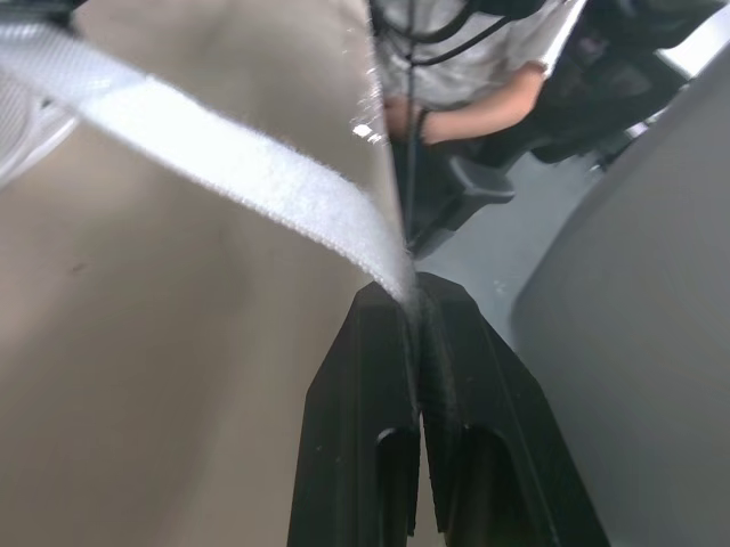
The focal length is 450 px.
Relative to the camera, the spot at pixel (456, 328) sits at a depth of 7.0 cm.
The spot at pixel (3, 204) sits 12.5 cm from the camera.
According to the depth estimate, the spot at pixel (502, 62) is 86.9 cm from the camera.
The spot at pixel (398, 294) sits 8.1 cm from the camera.
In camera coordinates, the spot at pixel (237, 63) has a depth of 24.1 cm.
